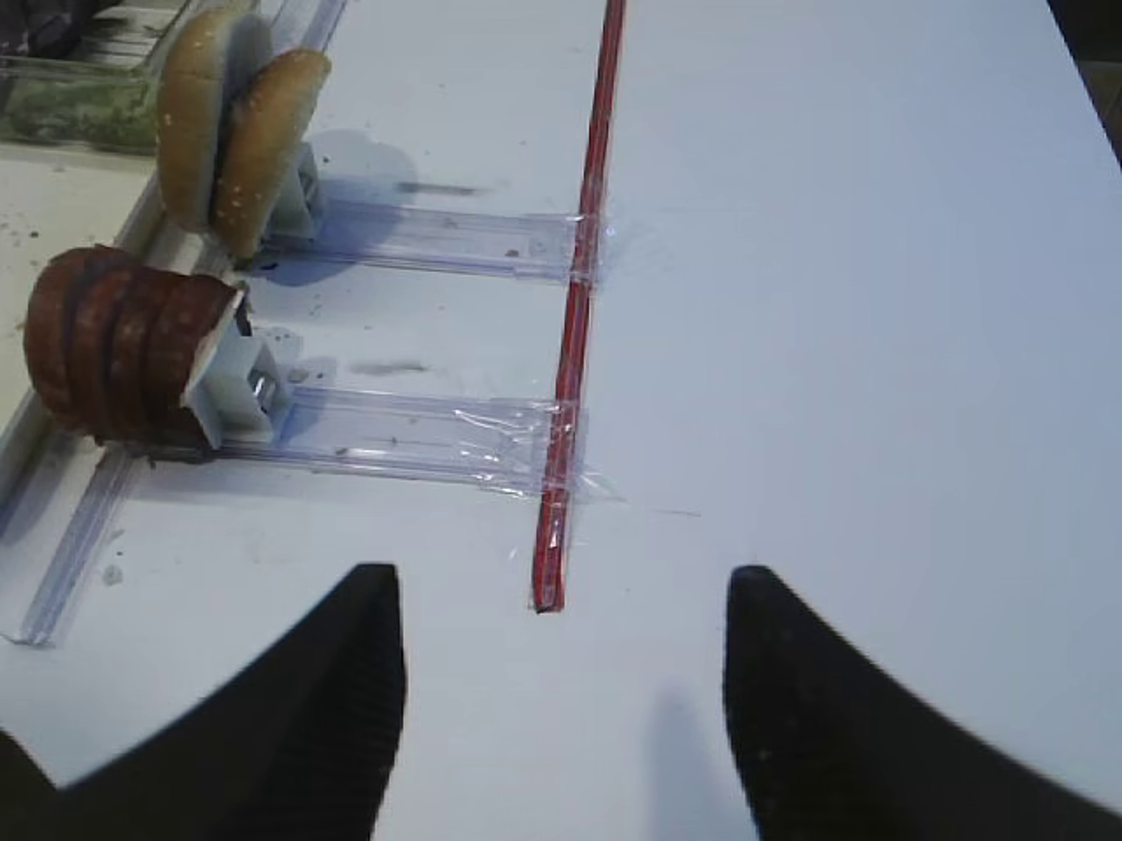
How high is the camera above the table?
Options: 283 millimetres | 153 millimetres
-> 283 millimetres
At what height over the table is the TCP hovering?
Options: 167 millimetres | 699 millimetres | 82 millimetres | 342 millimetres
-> 167 millimetres
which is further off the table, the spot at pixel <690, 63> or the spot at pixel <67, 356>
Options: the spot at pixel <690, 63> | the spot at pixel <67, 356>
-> the spot at pixel <67, 356>
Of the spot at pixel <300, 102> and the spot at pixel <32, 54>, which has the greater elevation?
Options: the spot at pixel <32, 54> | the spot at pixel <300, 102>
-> the spot at pixel <300, 102>
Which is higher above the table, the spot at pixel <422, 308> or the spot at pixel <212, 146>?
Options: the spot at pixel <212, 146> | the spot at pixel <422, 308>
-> the spot at pixel <212, 146>
